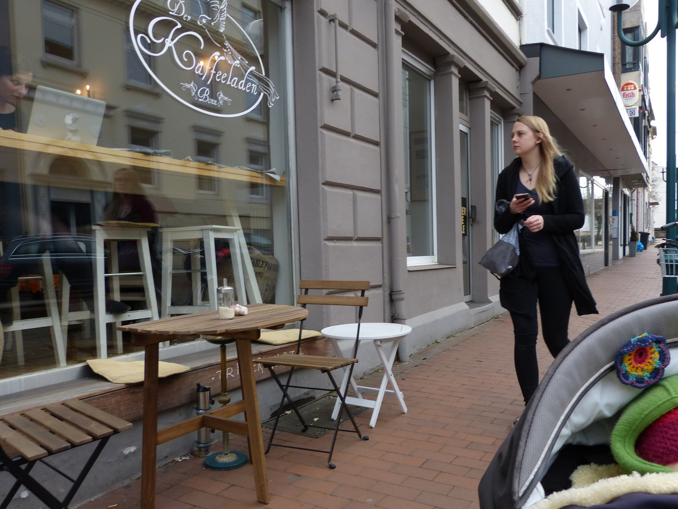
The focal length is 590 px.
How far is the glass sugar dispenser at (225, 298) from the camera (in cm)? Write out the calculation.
Opposite edges: (225, 278), (225, 318)
True span ≈ 21.7 cm
Span in pixels = 318 − 278 = 40 px
Distance from the camera = focal length × true span ÷ span in pixels = 590 × 21.7 ÷ 40 = 320.1 cm
